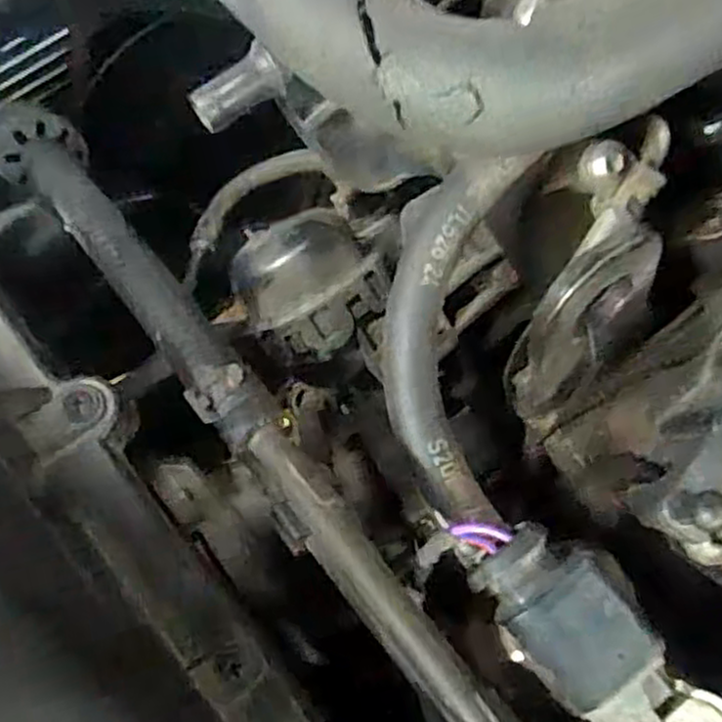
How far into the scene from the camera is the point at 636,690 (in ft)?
0.464

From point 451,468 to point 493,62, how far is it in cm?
9.9

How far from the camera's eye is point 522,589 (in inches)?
5.73

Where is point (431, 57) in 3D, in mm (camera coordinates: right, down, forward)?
(17, -71, 179)

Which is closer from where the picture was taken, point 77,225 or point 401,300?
point 401,300

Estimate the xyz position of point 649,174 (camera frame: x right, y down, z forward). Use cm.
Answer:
(8.9, -5.7, 22.4)

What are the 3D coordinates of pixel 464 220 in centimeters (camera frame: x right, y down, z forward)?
(2.9, -3.8, 20.3)

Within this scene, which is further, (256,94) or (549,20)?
(256,94)

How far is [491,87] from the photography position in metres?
0.175

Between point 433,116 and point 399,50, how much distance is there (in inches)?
0.66

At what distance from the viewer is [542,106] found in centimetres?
17.6

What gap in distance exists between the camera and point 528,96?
0.577 ft

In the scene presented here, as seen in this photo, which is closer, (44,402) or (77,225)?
(44,402)

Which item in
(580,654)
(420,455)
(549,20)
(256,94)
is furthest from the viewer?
(256,94)

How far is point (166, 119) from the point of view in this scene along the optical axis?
0.428m

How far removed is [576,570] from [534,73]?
0.113 metres

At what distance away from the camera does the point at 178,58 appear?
0.423 meters

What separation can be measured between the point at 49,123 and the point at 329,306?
12.0cm

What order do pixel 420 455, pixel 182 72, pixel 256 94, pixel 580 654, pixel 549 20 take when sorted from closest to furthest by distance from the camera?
1. pixel 580 654
2. pixel 549 20
3. pixel 420 455
4. pixel 256 94
5. pixel 182 72

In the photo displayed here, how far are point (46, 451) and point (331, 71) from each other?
0.408 ft

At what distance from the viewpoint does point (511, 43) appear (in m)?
0.174

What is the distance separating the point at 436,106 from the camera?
7.16 inches
